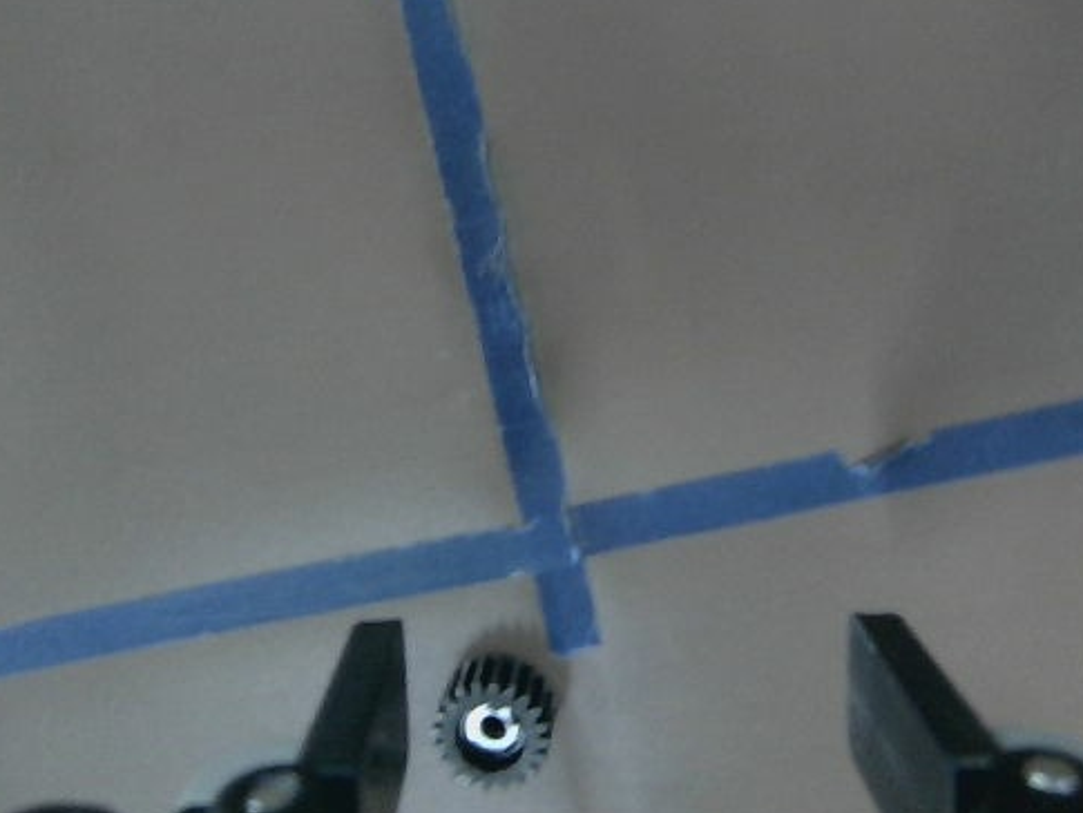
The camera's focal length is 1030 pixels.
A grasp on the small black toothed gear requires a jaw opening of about 0.023 m.
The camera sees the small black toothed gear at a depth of 0.204 m.
